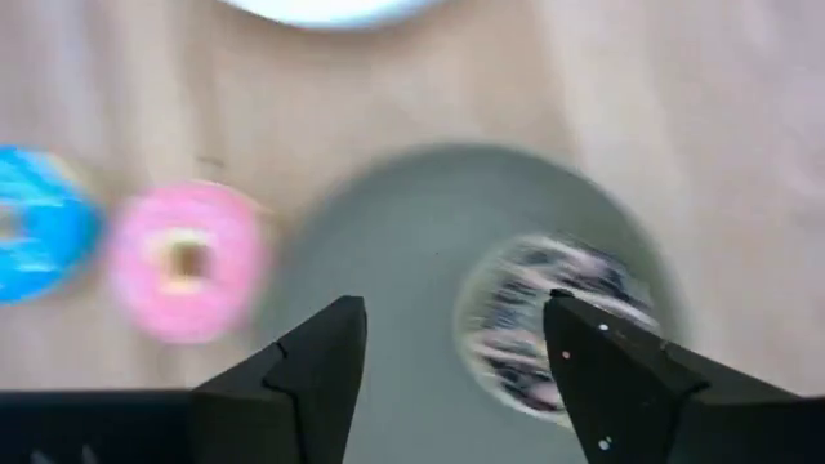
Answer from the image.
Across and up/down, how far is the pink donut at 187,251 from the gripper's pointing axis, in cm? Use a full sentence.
To line the gripper up with the pink donut at 187,251 in its own frame, it should move 12.4 cm left and 2.5 cm down.

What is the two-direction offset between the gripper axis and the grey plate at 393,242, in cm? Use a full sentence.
The sideways and vertical offset from the gripper's axis to the grey plate at 393,242 is 2.2 cm left and 2.5 cm down.

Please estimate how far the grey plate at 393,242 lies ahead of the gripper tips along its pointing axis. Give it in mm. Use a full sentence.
Depth-wise, along the approach, the grey plate at 393,242 lies in front of the fingers by 105 mm.

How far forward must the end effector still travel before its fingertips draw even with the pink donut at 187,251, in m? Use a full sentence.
Along the tool axis, the pink donut at 187,251 sits beyond the tool tip by 0.094 m.

